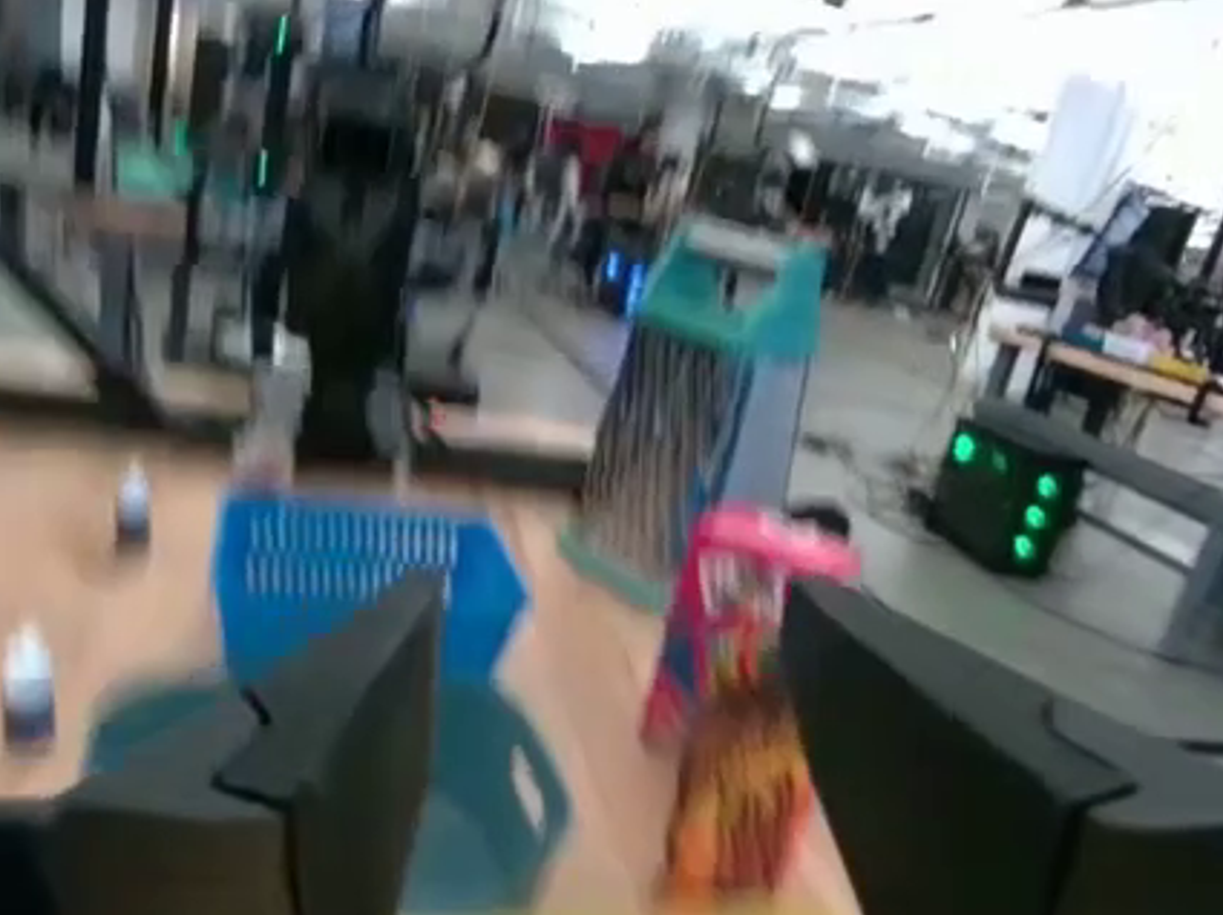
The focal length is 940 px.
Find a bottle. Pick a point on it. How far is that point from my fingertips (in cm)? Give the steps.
Where the fingertips would meet: pixel (623, 614), depth ≈ 10.9 cm
Bottle: pixel (30, 709), depth ≈ 36.8 cm
Ahead = object depth - fingertip depth = 36.8 - 10.9 = 25.9 cm
Right of the fingertips ≈ -20.9 cm
Down from the fingertips ≈ 8.2 cm
Straight-line distance = sqrt(ahead^2 + right^2 + down^2) = sqrt(25.9^2 + (-20.9)^2 + 8.2^2) = 34.3 cm
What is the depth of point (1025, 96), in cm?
438.0
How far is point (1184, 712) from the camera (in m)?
2.598
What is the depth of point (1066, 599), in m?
3.297
